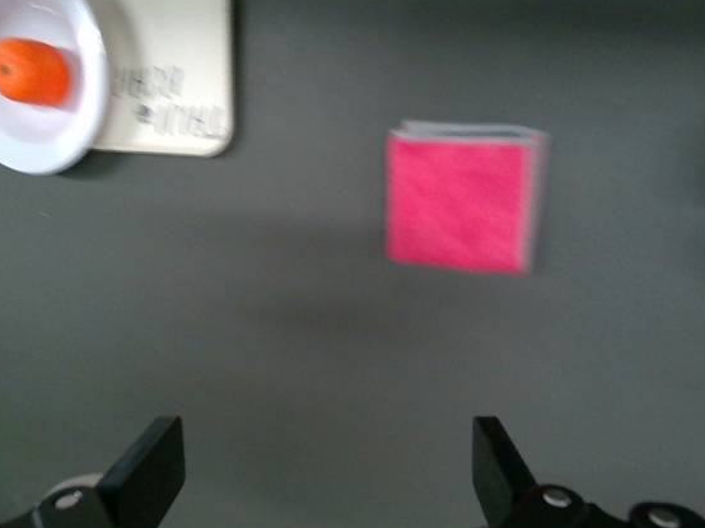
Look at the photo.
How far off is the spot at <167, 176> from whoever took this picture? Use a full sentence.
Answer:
The camera is separated from the spot at <167, 176> by 20.6 inches.
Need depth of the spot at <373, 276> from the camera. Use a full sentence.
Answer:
The camera is separated from the spot at <373, 276> by 18.8 inches.
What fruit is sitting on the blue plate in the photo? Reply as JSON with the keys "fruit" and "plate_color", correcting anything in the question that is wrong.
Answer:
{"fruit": "orange", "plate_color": "white, not blue"}
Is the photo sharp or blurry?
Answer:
Somewhat blurry
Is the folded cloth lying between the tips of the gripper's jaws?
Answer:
No, the folded cloth is lying on the surface away from the jaws.
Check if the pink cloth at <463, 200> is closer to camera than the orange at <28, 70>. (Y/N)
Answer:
Y
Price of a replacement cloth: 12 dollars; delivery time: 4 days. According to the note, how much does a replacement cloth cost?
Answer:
12 dollars
